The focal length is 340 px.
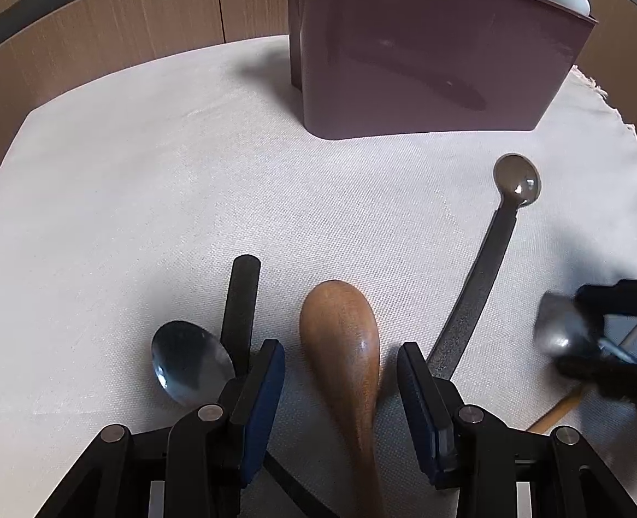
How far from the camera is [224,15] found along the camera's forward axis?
22.4cm

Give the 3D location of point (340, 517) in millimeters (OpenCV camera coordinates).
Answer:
(6, 93, 94)

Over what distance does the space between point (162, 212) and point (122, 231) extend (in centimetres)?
2.4

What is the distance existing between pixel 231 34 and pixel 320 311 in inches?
10.18

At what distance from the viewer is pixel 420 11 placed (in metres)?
0.12

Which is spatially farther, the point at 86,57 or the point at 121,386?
the point at 86,57

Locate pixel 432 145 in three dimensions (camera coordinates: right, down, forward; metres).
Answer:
(0.067, -0.067, 0.183)

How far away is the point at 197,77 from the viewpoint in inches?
8.52

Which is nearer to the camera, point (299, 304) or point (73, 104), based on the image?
point (299, 304)

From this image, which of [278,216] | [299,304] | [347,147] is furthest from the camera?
[347,147]

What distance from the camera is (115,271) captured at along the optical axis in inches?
5.46

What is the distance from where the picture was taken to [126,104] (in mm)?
202

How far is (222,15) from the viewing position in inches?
8.82

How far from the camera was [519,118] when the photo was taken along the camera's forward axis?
7.35 inches

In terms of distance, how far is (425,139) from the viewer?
0.608 feet

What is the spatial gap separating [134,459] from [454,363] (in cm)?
11.7

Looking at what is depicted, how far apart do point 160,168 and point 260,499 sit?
168mm

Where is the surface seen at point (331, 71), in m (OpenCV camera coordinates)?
(0.005, -0.089, 0.142)

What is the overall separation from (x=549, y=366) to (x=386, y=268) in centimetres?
9.0

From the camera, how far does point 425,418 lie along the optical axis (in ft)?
0.25

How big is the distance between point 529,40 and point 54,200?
0.29 meters

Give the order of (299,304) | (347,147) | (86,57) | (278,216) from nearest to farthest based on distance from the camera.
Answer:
(299,304), (278,216), (347,147), (86,57)
